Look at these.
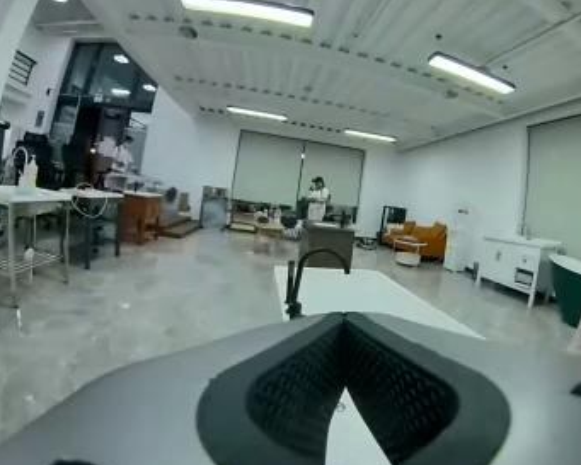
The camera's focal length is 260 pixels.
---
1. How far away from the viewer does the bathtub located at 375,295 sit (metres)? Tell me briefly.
It's roughly 1.34 meters from the lens.
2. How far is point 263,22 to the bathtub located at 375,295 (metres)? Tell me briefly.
approx 3.02 meters
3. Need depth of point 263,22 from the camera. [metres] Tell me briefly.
2.40 meters.
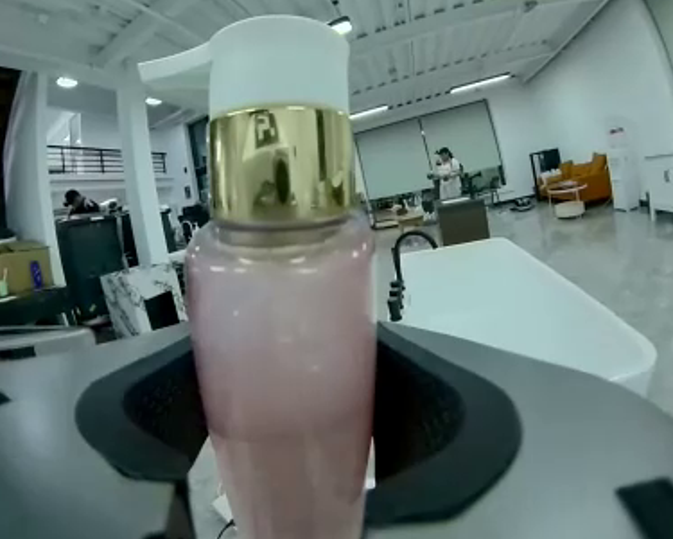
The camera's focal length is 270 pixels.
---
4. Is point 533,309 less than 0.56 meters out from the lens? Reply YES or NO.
NO
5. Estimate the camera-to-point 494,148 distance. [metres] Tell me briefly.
4.89 meters from the camera.
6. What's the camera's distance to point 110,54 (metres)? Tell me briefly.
1.45 meters.
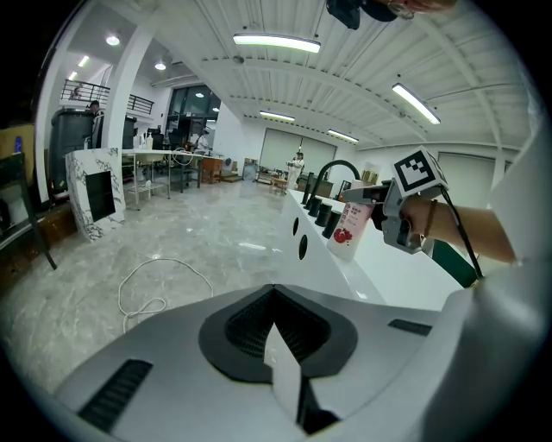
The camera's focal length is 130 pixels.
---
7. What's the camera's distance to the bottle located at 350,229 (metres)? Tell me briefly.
It's 0.28 meters away.
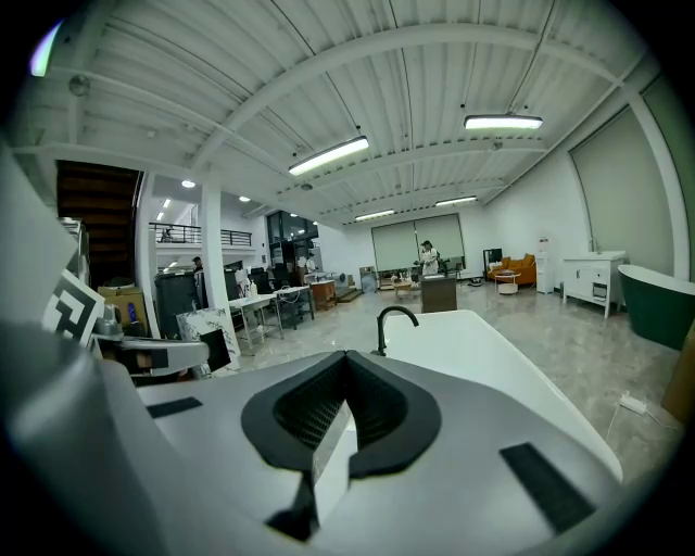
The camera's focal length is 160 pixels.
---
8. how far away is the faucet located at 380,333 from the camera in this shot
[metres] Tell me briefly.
0.81 meters from the camera.
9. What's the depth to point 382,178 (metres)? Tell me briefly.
Its depth is about 3.39 meters.
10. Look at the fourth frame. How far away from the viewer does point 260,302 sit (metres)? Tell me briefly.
It's roughly 2.42 meters from the lens.
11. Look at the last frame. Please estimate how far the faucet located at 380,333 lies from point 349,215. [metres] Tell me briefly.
4.92 meters or so.
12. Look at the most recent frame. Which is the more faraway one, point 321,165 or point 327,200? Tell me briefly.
Farther: point 327,200
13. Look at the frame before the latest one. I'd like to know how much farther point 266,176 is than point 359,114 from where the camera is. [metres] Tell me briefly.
It's 2.62 meters deeper.
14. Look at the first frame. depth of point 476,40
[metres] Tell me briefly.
About 1.79 meters from the camera.
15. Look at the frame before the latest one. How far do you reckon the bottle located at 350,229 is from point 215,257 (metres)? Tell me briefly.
Just about 1.00 meters.
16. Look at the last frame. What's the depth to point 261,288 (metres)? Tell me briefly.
Estimated at 3.53 meters.
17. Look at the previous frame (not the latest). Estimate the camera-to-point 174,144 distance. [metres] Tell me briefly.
I'd estimate 2.46 meters.
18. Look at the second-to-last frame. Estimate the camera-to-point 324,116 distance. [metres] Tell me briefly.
Point 324,116 sits about 3.45 meters away.
